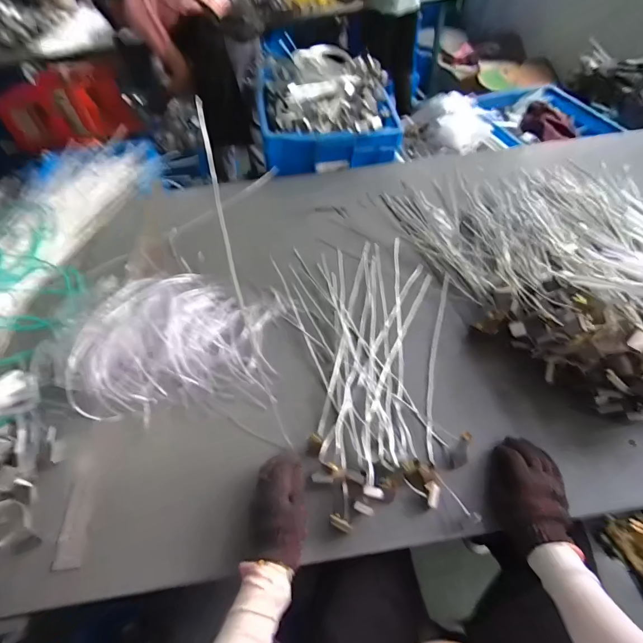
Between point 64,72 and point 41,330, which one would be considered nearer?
point 41,330

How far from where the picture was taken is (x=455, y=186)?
1.044m

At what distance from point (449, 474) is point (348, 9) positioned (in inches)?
97.60

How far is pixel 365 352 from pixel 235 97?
171.6 centimetres

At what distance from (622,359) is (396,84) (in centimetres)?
250.8

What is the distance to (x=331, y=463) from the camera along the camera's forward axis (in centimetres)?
58.8

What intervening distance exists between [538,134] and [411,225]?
928 mm

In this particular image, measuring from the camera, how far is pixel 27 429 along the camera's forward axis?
2.166 feet

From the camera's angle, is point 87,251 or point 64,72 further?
point 64,72

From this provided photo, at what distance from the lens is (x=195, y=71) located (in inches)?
71.22

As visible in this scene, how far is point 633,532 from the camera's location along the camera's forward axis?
3.840 ft

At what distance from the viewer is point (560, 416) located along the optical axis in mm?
654

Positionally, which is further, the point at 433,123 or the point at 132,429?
the point at 433,123

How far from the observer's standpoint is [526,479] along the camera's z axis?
0.544 m

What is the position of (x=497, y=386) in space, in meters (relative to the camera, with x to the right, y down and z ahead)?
(0.323, 0.119, 0.698)

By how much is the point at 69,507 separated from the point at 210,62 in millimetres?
1903

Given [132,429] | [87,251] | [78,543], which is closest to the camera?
[78,543]

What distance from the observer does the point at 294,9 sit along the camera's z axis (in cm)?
214.0

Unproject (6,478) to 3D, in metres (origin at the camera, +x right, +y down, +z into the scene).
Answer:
(-0.488, 0.244, 0.588)

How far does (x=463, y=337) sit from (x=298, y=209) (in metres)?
0.553

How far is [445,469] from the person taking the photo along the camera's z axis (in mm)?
600

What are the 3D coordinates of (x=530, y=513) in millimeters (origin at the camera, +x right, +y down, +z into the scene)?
(289, 265, 525)

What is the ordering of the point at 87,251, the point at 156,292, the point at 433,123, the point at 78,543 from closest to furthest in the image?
the point at 78,543, the point at 156,292, the point at 87,251, the point at 433,123
